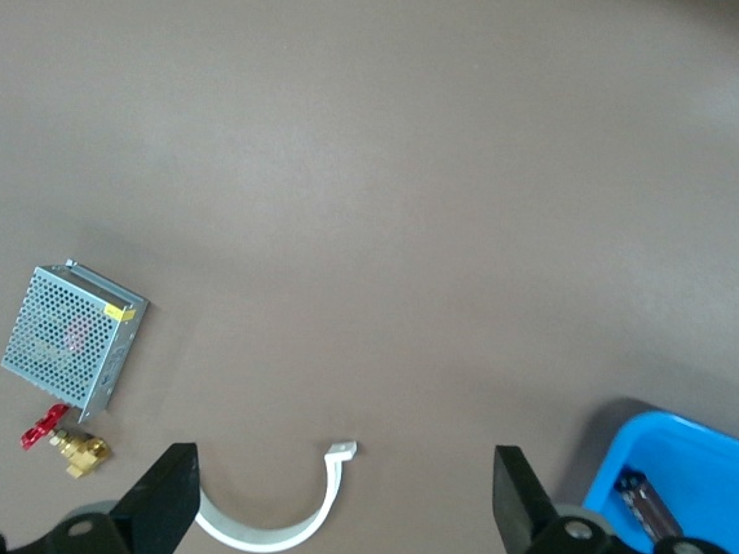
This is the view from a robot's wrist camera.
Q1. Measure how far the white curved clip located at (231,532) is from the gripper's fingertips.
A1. 40.5 cm

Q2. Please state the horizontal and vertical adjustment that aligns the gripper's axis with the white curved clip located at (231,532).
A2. 13.6 cm to the left, 21.6 cm down

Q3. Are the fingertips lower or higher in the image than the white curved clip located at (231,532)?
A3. higher

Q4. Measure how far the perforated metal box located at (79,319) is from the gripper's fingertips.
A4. 41.3 cm

